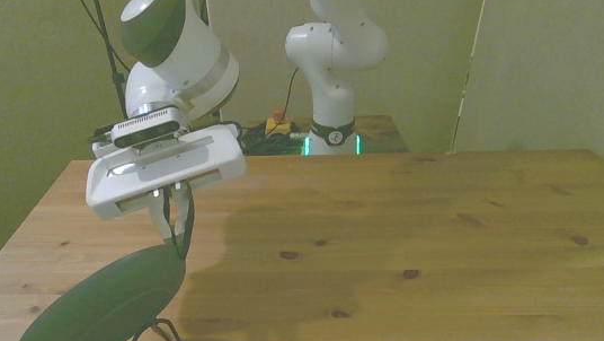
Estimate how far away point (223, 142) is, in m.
0.548
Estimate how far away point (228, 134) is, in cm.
55.6
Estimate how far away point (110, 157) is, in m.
0.557
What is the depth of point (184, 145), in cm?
56.2
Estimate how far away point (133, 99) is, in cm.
60.7
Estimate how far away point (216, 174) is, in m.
0.551
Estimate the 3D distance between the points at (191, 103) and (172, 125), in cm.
6.6
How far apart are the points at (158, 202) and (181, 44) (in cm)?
19.7
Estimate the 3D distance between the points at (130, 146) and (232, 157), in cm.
13.8
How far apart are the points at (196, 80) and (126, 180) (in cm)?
16.0
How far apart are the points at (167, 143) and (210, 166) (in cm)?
7.3
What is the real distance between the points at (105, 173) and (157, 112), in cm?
10.2
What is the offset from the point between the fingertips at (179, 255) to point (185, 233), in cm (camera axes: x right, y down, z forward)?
0.5, -2.4, 0.6
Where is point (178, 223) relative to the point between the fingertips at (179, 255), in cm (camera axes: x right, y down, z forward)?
-0.4, -3.5, 1.4
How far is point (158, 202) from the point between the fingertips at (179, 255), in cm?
7.5
